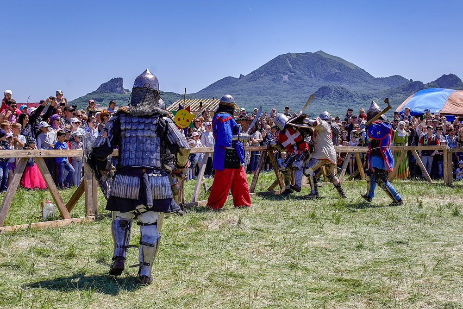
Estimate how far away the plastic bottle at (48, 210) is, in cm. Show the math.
Endpoints: (47, 200), (47, 219)
Actual size: about 25.8 cm
Size in the image = 219 - 200 = 19 px
Focal length: about 440 px
Depth = focal length * actual size / size in the image = 440 * 25.8 / 19 = 597.5 cm
